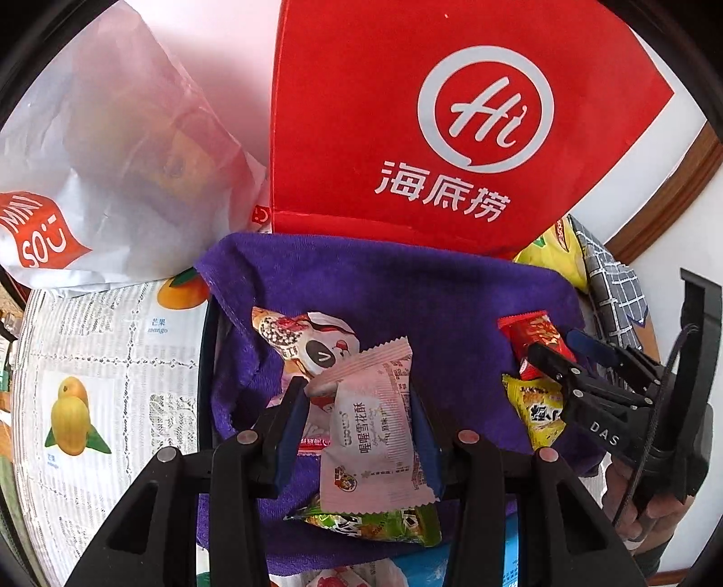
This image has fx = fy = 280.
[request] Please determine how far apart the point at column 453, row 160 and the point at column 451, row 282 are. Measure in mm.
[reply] approximately 116 mm
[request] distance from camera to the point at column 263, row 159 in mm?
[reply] approximately 222 mm
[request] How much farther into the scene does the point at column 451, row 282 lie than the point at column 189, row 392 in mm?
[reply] approximately 77 mm
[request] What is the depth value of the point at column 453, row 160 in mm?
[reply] approximately 140 mm
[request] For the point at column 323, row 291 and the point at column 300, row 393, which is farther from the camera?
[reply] the point at column 323, row 291
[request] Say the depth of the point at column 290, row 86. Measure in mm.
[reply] approximately 95 mm
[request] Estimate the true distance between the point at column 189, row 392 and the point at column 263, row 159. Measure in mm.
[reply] approximately 209 mm
